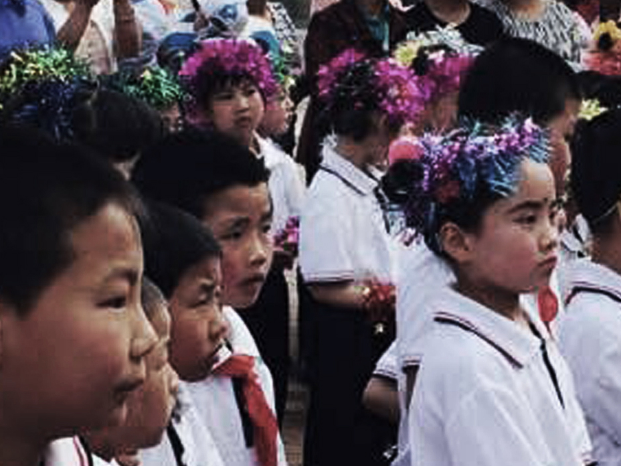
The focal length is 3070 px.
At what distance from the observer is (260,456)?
5.41 metres

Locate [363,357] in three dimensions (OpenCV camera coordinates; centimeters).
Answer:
(14, 32, 789)

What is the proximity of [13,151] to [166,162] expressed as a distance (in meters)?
2.56

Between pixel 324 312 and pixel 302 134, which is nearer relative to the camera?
pixel 324 312

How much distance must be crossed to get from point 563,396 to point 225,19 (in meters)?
5.64

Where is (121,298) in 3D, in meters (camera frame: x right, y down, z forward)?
(-0.20, 0.07, 3.31)

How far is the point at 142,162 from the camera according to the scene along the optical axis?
5.89m

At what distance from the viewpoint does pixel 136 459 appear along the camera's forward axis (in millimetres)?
4432

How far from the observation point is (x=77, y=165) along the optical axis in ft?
10.9

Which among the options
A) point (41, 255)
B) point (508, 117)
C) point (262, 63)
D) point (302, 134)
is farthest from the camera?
point (302, 134)

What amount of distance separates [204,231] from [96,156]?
1.29 meters

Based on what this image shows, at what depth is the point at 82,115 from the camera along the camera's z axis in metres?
6.22

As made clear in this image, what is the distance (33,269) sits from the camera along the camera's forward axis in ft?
10.6

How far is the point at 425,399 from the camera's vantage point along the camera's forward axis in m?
5.34

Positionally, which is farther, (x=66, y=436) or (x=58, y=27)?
(x=58, y=27)

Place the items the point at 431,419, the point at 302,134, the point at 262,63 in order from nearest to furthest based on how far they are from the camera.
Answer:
the point at 431,419 → the point at 262,63 → the point at 302,134

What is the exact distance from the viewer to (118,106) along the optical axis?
20.4ft

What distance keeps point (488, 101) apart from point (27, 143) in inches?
182

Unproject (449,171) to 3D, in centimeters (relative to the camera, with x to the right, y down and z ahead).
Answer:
(25, -11, 553)

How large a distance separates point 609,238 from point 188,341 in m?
1.35

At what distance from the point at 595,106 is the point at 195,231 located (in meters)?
3.36

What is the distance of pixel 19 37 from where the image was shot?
27.1 feet
